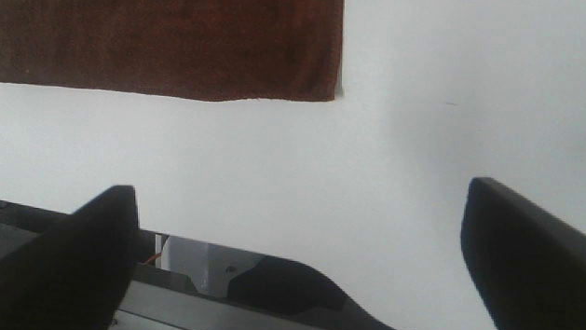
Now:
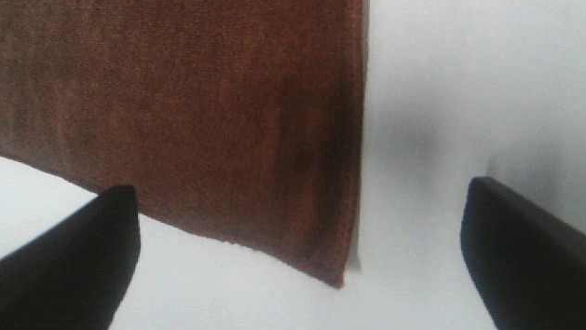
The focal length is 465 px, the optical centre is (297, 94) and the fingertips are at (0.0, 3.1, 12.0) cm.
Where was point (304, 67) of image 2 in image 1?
out of view
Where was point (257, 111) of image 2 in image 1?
[273, 1]
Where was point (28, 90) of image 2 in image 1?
[73, 23]
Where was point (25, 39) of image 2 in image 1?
out of view
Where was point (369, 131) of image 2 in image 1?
[349, 3]
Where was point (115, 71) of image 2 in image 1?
out of view
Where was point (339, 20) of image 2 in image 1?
out of view
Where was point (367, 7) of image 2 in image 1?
out of view
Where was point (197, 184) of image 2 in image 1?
[225, 64]
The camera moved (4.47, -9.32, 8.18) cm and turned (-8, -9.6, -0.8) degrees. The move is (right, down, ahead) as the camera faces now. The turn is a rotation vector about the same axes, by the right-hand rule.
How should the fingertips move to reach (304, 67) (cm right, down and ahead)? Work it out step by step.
In image 1: out of view, so can't triangulate
Depth ≈ 15.3 cm
Right of the camera = (x - centre x) * depth / focal length = (304 - 297) * 15.3 / 465 = 0.2 cm
Down from the camera = (y - centre y) * depth / focal length = (67 - 94) * 15.3 / 465 = -0.9 cm
From the fingertips = (right, down, depth) - fingertips = (0.2, -0.9, 15.3) - (0.0, 3.1, 12.0) = (0.2, -4.0, 3.3) cm
Is that point where the fingertips would close? no
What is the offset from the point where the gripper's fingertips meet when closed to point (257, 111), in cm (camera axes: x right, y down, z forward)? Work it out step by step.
In image 1: (273, 1)
Lens distortion: small
Corrected for the turn = (273, 1) rotated by (8, 9.6, 0.8) degrees = (354, -70)
Parallax in y = -70 - 111 = -181 px
Pixels from centre = -70 - 94 = -164 px
Depth = (focal length * move down - pixels from centre * move ahead) / parallax = (465 * (-9.32) - (-164) * 8.18) / (-181) = (-4333.8 - (-1341.52)) / (-181) = -2992.28 / (-181) = 16.5 cm
Right of the camera = (x - centre x) * depth / focal length = (257 - 297) * 16.5 / 465 = -1.4 cm
Down from the camera = (y - centre y) * depth / focal length = (111 - 94) * 16.5 / 465 = 0.6 cm
From the fingertips = (right, down, depth) - fingertips = (-1.4, 0.6, 16.5) - (0.0, 3.1, 12.0) = (-1.4, -2.5, 4.5) cm
Is that point where the fingertips would close? no
